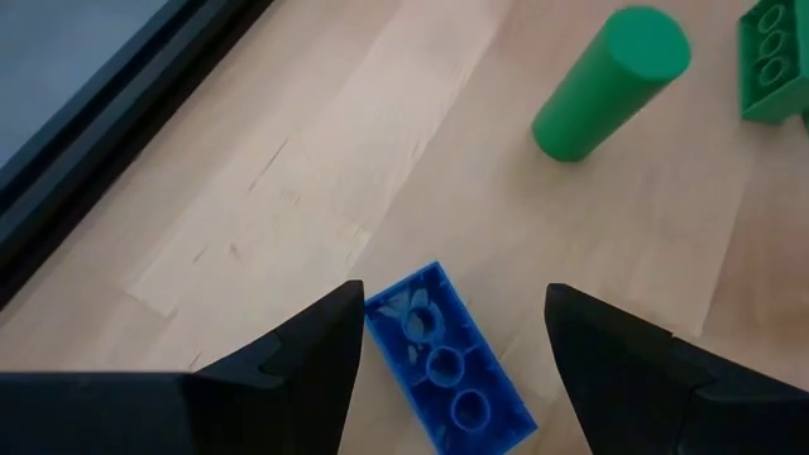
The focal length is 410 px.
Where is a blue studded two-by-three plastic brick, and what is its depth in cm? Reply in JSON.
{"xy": [443, 360], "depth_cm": 13.4}
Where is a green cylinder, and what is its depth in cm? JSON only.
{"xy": [636, 57], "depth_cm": 13.3}
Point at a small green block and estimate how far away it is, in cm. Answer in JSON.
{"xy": [774, 25], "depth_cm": 19.9}
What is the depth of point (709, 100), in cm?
20.8
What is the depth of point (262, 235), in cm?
16.4
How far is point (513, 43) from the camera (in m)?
0.204
